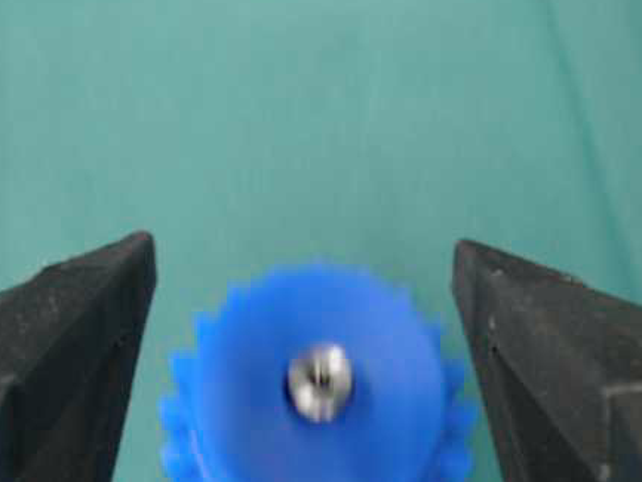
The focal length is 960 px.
the gear at <318, 453> vs the surface at <473, 117> closest	The gear at <318, 453>.
